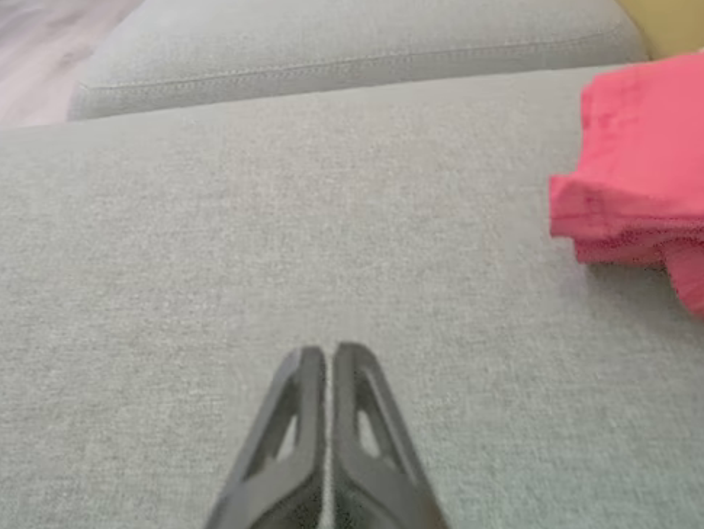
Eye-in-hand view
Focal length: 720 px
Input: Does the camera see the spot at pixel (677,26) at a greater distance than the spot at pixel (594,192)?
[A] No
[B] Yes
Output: [B]
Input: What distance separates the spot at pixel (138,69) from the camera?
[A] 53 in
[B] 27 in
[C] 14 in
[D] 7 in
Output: [B]
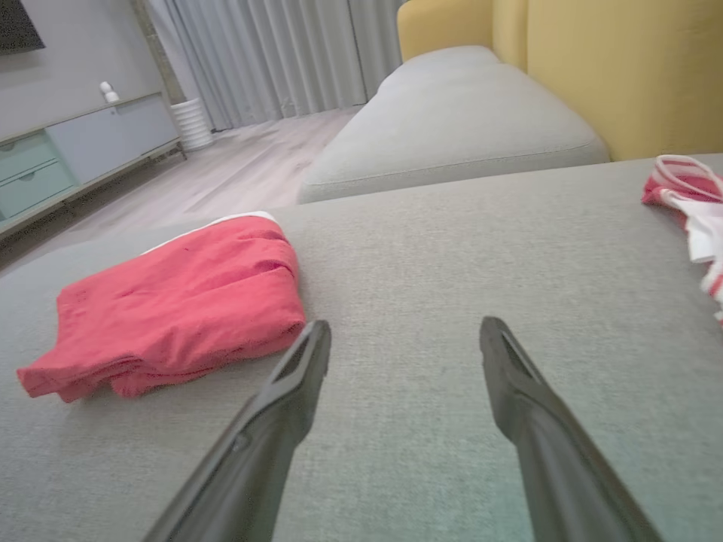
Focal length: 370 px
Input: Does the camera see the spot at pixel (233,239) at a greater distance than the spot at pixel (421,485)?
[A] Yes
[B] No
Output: [A]
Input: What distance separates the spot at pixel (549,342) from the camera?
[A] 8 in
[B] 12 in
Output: [A]
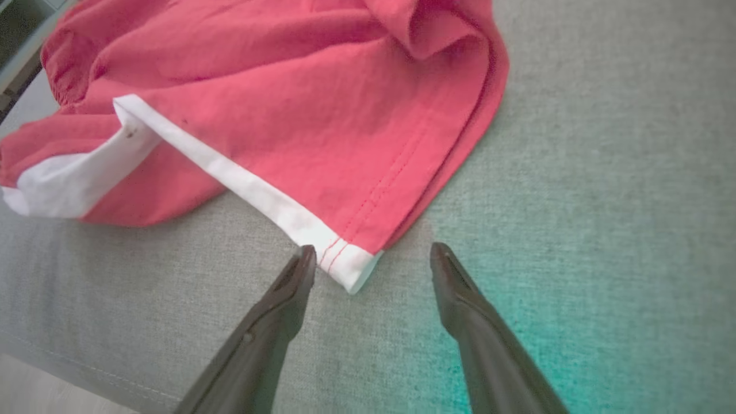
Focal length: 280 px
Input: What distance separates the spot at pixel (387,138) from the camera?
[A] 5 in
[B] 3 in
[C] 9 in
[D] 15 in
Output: [A]
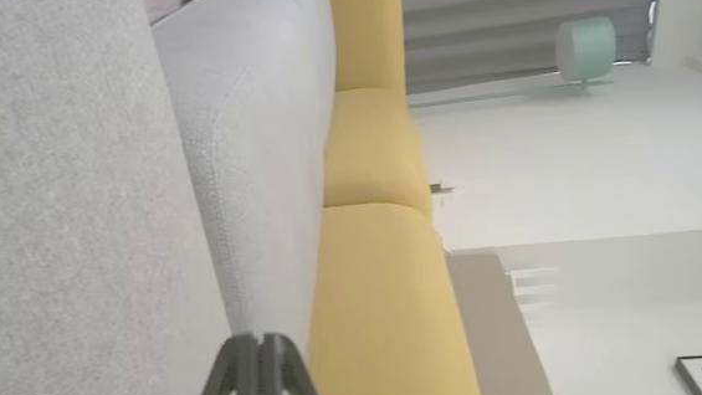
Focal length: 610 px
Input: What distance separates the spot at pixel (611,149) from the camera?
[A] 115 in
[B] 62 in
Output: [A]
